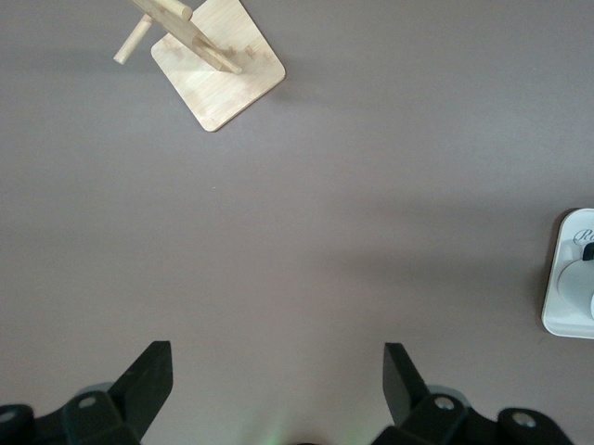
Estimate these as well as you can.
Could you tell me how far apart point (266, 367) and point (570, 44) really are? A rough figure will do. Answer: About 0.72 metres
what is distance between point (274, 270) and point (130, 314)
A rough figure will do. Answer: About 0.29 metres
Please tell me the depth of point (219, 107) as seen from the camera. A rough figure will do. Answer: About 0.57 metres
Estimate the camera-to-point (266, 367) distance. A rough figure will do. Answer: About 0.67 metres
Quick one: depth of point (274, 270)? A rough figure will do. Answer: About 0.63 metres
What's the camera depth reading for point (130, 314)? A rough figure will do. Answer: About 0.66 metres
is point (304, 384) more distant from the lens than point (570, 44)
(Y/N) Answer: Y
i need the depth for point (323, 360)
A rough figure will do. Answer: About 0.66 metres
